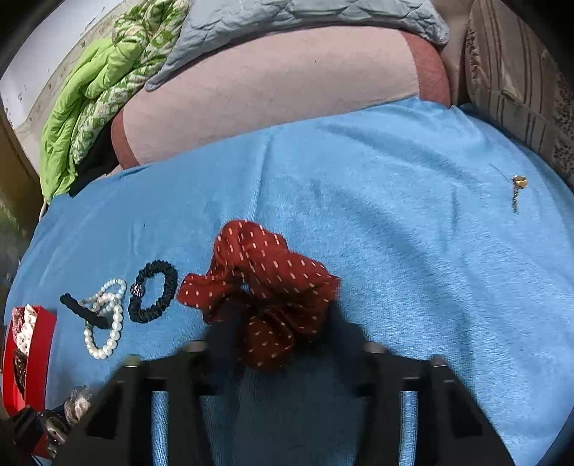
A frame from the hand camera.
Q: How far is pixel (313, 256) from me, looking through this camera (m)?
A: 0.153
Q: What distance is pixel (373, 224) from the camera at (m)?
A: 0.155
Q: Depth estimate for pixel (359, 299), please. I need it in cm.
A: 12.5
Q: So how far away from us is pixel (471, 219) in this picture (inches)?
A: 5.2
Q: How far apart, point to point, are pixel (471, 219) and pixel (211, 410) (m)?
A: 0.234
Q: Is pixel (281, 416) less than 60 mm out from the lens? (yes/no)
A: no
